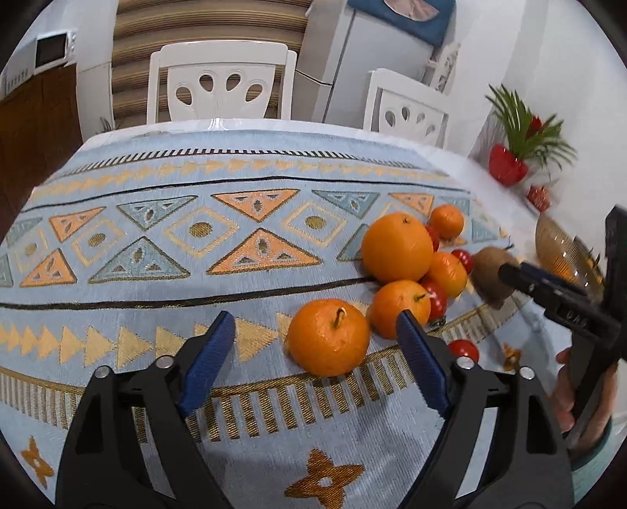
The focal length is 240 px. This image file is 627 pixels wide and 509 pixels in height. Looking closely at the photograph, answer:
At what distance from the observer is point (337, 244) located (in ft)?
0.684

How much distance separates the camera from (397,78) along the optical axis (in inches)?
20.90

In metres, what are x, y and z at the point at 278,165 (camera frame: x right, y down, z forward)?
(-0.040, -0.098, 0.266)

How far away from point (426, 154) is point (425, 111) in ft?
0.853

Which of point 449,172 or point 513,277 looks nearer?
point 513,277

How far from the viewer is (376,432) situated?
11.1 cm

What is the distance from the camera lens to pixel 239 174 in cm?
24.2

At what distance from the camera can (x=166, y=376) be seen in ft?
0.207

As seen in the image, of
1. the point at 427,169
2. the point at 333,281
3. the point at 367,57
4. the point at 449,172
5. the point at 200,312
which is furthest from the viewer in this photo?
the point at 367,57

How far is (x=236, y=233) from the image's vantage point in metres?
0.191

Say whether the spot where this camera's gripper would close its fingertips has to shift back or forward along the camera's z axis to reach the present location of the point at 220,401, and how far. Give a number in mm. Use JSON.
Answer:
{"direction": "back", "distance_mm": 23}

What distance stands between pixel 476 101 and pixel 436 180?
0.607m

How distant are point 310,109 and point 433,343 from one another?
1.216 meters

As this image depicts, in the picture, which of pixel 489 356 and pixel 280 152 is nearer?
pixel 489 356

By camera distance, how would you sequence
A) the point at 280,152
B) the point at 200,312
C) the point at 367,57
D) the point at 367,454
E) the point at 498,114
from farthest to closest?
1. the point at 367,57
2. the point at 498,114
3. the point at 280,152
4. the point at 200,312
5. the point at 367,454

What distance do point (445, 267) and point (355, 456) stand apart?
0.512ft

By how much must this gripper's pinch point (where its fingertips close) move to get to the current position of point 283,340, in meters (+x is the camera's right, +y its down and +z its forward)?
(-0.018, 0.021, 0.012)

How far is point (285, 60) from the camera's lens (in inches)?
18.55

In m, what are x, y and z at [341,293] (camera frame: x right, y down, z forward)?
(0.021, 0.032, 0.176)

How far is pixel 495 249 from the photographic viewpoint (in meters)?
0.203

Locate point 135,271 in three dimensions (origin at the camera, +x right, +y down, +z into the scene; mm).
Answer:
(-131, 15, 143)

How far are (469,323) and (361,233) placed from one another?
13.7 cm

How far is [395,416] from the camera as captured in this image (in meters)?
0.119

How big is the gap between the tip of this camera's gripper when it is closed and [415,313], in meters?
0.065

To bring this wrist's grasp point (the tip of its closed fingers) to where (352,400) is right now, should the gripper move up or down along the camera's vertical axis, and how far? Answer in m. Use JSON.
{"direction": "down", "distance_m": 0.055}

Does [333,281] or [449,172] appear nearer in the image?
[333,281]

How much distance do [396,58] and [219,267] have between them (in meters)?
1.246
